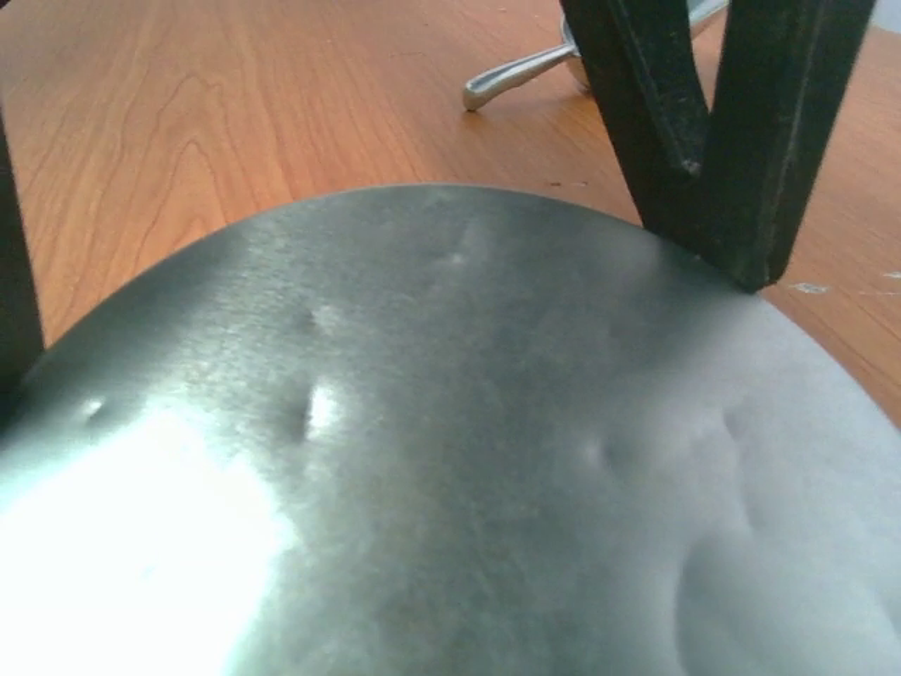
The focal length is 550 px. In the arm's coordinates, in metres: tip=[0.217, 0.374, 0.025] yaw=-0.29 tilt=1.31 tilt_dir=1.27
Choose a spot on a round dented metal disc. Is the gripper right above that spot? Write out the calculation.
Round dented metal disc: at (442, 430)
Where the gripper would land: (457, 532)
Offset right in the image ≈ -0.004 m
Offset up in the image ≈ -0.020 m (measured parallel to the ground, though from here the point appears above the landing spot)
Image right, in the arm's axes = (cos(yaw), sin(yaw)) = (cos(-0.29), sin(-0.29)) = (0.958, -0.286)
Image up, in the arm's axes = (-sin(yaw), cos(yaw)) = (0.286, 0.958)
Move = offset right × image right + offset up × image up = -0.004 × (0.958, -0.286) + (-0.020) × (0.286, 0.958) = (-0.010, -0.018) m
Goal = tip + move = (0.217, 0.374) + (-0.010, -0.018) = (0.207, 0.356) m
Length of the move = √((-0.010)² + (-0.018)²) = 0.021 m
Lined up (within 0.02 m)? 0.021 ≥ 0.02, so no
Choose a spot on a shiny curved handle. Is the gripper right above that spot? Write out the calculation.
Shiny curved handle: at (514, 73)
Where the gripper would land: (457, 532)
Offset right in the image ≈ 0.025 m
Offset up in the image ≈ 0.246 m
Image right, in the arm's axes = (cos(yaw), sin(yaw)) = (cos(-0.29), sin(-0.29)) = (0.958, -0.286)
Image up, in the arm's axes = (-sin(yaw), cos(yaw)) = (0.286, 0.958)
Move = offset right × image right + offset up × image up = 0.025 × (0.958, -0.286) + 0.246 × (0.286, 0.958) = (0.094, 0.229) m
Goal = tip + move = (0.217, 0.374) + (0.094, 0.229) = (0.311, 0.603) m
Length of the move = √(0.094² + 0.229²) = 0.248 m
Lined up (within 0.02 m)? 0.248 ≥ 0.02, so no
